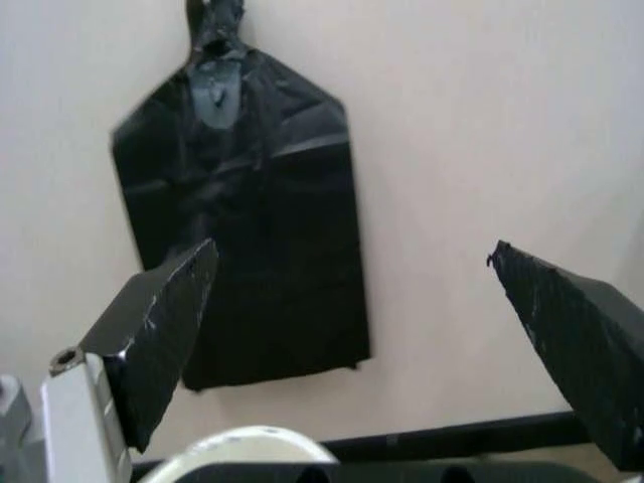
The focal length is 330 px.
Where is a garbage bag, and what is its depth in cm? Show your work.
Location: (233, 156)
Endpoints: (127, 206), (353, 171)
Size in the image = sqrt((353 - 127)^2 + (206 - 171)^2) = 229 px
Physical size ≈ 29.3 cm
Depth = focal length * physical size / size in the image = 330 * 29.3 / 229 = 42.2 cm
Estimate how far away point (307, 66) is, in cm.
45.0
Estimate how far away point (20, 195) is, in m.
0.52
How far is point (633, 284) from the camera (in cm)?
48.0
